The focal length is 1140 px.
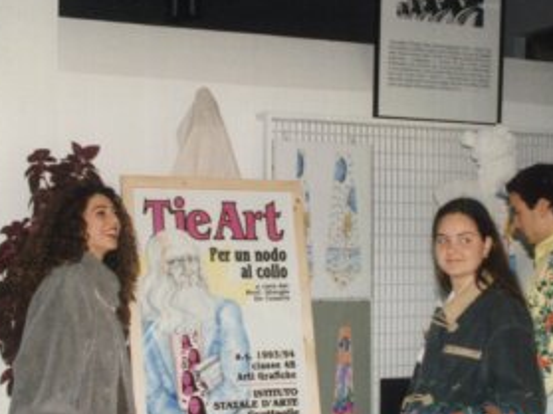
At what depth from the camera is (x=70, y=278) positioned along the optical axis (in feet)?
11.0

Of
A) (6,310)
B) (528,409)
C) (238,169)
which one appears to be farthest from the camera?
(238,169)

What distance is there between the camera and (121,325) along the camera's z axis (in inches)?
150

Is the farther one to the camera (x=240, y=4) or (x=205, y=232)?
(x=240, y=4)

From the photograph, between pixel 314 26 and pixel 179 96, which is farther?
pixel 314 26

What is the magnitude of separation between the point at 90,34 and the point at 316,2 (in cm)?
457

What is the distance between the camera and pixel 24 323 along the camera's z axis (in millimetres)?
3658

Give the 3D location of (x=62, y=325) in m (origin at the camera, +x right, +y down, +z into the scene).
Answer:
(-0.62, 0.34, 3.29)

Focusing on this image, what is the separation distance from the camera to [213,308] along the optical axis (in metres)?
4.36

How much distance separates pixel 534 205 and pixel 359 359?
1.81m

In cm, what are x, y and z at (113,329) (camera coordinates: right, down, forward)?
(-48, 37, 339)

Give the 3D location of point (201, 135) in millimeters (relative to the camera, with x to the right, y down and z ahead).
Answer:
(-299, -281, 4588)

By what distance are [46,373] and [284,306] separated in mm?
1441

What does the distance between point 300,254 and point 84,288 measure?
4.60 feet

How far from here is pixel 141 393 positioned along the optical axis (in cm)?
416

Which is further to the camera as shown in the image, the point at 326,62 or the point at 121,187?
the point at 326,62

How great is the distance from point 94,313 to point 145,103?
1659 mm

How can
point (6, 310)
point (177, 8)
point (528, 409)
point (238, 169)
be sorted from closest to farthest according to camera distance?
point (528, 409) < point (6, 310) < point (238, 169) < point (177, 8)

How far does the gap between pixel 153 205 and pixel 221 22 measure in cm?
548

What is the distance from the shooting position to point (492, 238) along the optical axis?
3329mm

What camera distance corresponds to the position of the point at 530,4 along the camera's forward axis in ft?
27.8

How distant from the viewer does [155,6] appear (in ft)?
30.5

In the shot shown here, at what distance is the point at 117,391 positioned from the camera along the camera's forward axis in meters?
3.39
